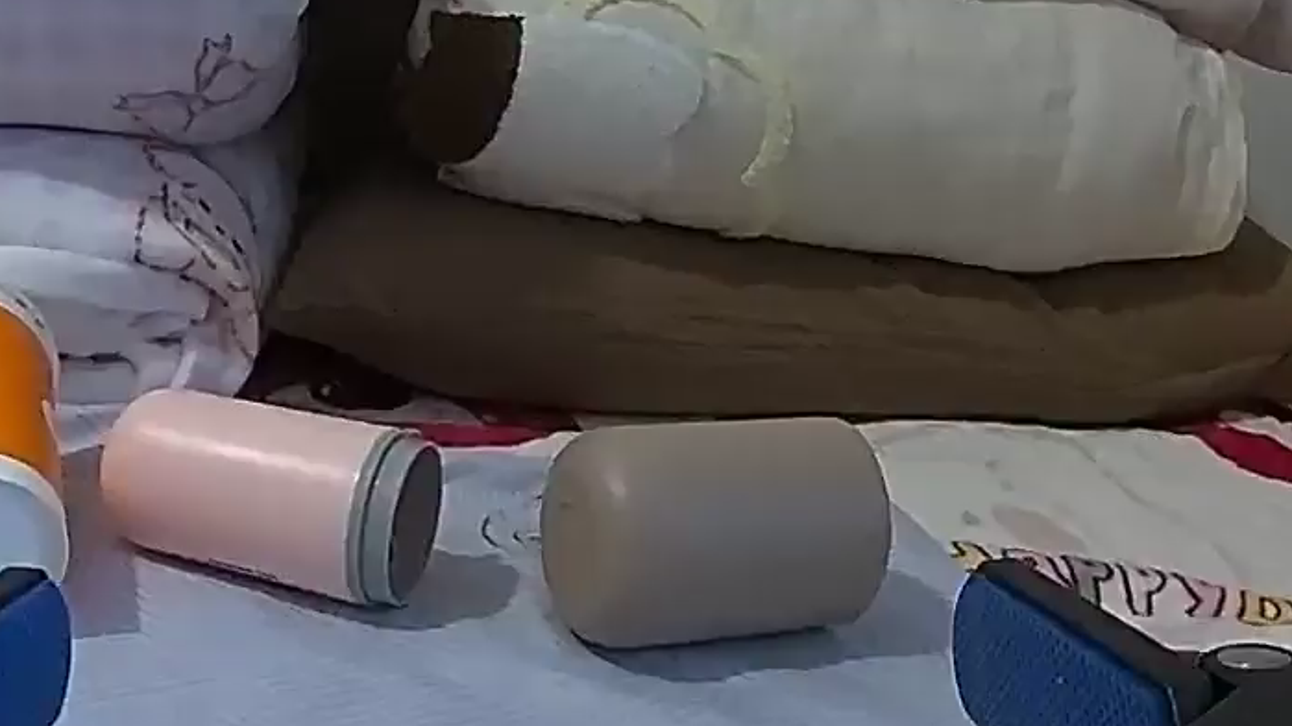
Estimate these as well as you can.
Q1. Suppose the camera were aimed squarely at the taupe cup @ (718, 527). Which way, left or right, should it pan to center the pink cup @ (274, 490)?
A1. left

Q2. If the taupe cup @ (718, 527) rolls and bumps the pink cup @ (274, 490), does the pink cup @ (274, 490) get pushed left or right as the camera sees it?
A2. left

